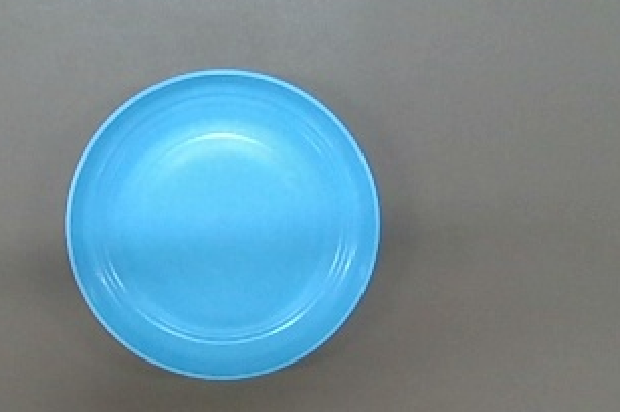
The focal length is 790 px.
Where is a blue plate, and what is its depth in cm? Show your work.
Position in the image: (221, 225)
Edge pixels: (65, 235), (377, 215)
Span in the image = √((377 − 65)² + (235 − 215)²) = 313 px
Physical span ≈ 19.8 cm
Distance = focal length × physical span / span in the image = 790 × 19.8 / 313 = 50.0 cm
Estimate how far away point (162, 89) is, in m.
0.47
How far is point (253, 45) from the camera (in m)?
0.49
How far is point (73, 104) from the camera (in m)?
0.49
